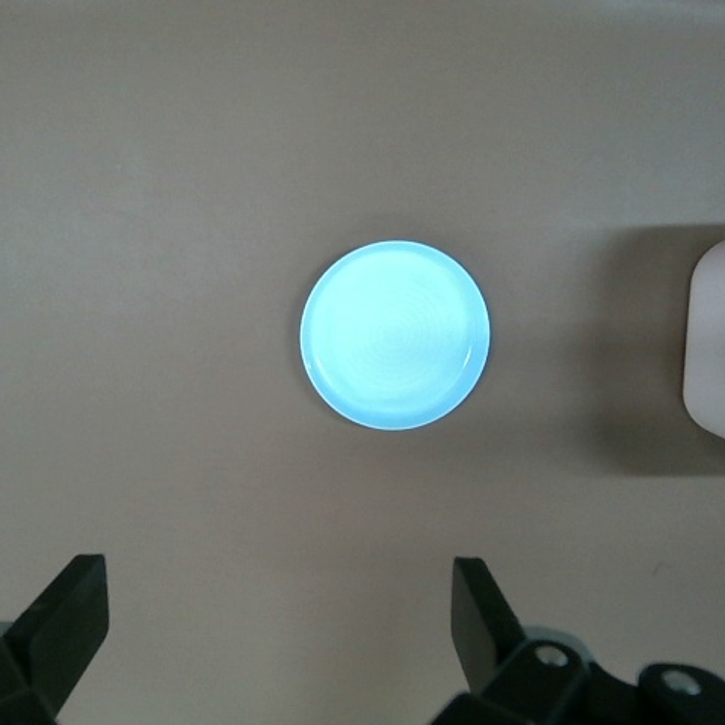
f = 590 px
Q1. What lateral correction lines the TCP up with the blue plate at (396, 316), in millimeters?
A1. 90 mm to the right

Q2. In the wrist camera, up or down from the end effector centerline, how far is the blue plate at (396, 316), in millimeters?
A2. 77 mm up

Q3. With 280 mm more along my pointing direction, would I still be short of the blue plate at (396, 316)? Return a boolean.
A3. true

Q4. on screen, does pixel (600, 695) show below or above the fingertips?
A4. below

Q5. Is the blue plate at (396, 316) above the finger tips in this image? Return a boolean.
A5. true

